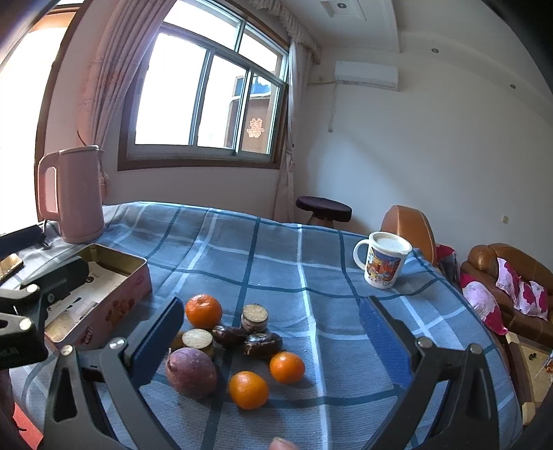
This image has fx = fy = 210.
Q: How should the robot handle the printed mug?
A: The robot should grasp the mug gently by its handle or body and keep it upright in case it contains liquid.
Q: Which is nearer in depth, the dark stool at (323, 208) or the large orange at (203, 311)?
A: large orange
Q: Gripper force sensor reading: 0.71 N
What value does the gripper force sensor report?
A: 0.71 N
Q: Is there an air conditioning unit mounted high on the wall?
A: Yes, a white air conditioning unit is mounted high on the wall.
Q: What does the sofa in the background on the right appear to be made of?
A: The sofa appears to be made of brown leather or a similar material.
